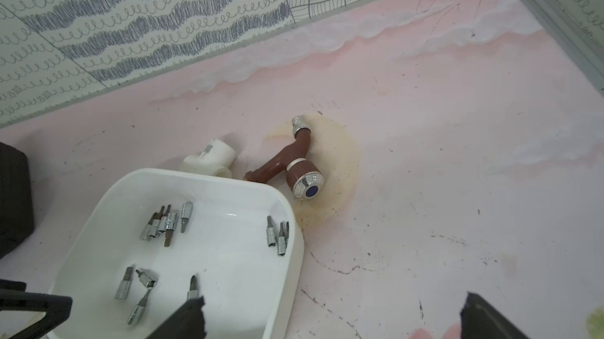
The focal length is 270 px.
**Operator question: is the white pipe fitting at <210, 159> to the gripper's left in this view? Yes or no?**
Yes

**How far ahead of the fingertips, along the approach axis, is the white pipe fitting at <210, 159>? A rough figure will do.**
24 centimeters ahead.

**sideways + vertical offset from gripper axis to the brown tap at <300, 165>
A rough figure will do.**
The sideways and vertical offset from the gripper's axis to the brown tap at <300, 165> is 3 centimeters to the left and 6 centimeters down.

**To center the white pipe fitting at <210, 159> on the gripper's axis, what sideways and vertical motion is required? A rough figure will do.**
It's 15 centimeters to the left and 7 centimeters down in the gripper's frame.

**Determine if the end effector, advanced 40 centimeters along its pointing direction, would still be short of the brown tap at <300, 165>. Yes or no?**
No

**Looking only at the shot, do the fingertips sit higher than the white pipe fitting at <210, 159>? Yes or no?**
No.

